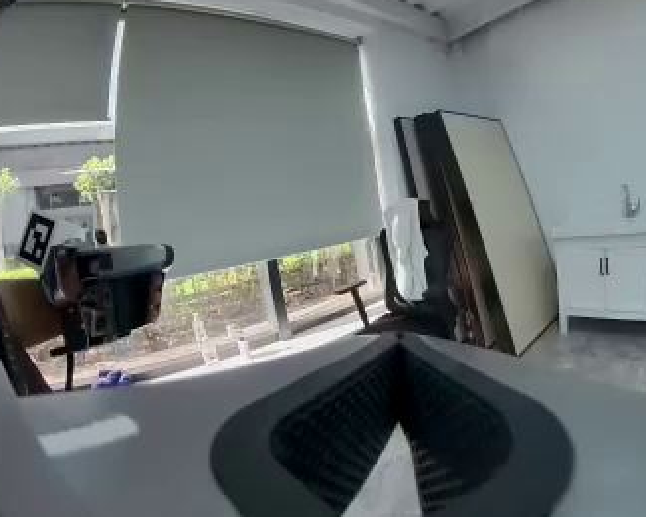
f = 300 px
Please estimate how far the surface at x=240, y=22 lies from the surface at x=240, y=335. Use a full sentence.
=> The surface at x=240, y=335 lies at a distance from the surface at x=240, y=22 of about 2.07 m.
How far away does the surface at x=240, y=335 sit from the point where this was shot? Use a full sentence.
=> From where the picture was taken, the surface at x=240, y=335 is about 1.97 m away.
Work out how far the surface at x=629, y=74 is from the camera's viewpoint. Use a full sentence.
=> The distance between the lens and the surface at x=629, y=74 is 1.12 m.
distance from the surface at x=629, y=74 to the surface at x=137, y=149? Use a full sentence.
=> As the crow flies, the surface at x=629, y=74 to the surface at x=137, y=149 is 3.32 m.
